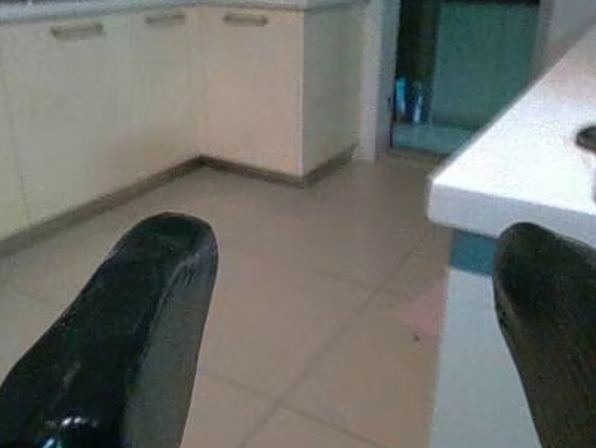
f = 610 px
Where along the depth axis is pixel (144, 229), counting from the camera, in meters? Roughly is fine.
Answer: 0.09 meters.
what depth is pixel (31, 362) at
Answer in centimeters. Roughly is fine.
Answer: Roughly 7 centimeters from the viewpoint.
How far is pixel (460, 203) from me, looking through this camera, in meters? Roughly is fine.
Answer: The depth is 0.44 meters.
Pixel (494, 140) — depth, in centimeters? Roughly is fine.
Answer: Somewhere near 55 centimeters.
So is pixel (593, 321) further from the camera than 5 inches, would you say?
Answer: No.
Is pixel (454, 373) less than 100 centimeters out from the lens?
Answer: Yes.
